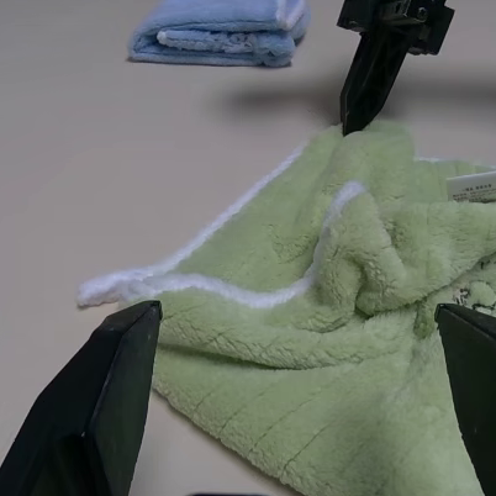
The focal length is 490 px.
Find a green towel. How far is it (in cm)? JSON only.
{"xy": [299, 349], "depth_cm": 21.0}
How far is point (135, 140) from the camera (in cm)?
38.2
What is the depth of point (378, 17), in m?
0.32
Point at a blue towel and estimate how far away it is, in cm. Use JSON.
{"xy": [233, 24], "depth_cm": 47.8}
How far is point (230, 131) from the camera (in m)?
0.39
